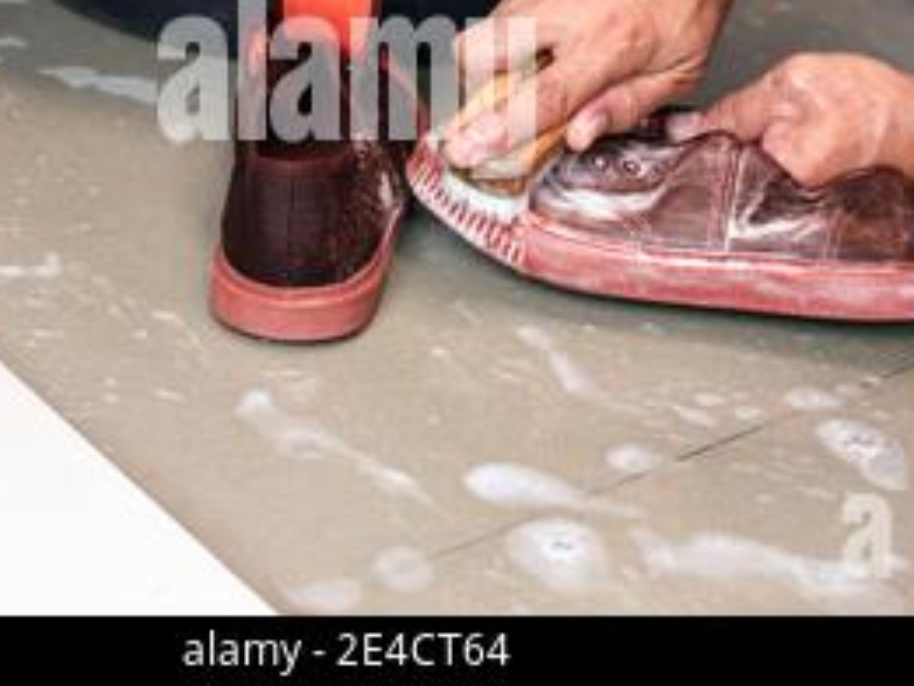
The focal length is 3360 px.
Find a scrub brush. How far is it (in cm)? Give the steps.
Pixel: (488, 180)
Endpoints: (464, 236), (541, 61)
Size in the image = sqrt((541 - 464)**2 + (236 - 61)**2) = 191 px
Physical size ~ 10.0 cm
Distance from the camera = focal length * physical size / size in the image = 3360 * 10.0 / 191 = 175.9 cm
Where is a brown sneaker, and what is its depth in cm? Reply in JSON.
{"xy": [705, 232], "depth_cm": 174.0}
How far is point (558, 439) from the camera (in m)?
1.666
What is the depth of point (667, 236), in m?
1.742
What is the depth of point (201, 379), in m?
1.688
